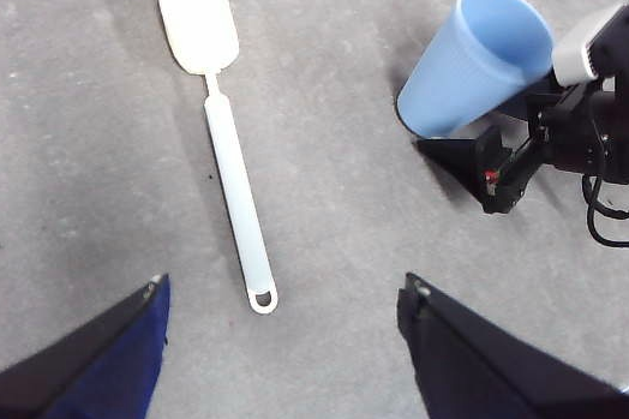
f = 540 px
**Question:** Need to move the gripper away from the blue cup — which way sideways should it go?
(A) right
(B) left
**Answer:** B

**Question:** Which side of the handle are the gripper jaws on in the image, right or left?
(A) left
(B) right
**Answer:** B

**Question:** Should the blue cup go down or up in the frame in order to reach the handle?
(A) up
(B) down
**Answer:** B

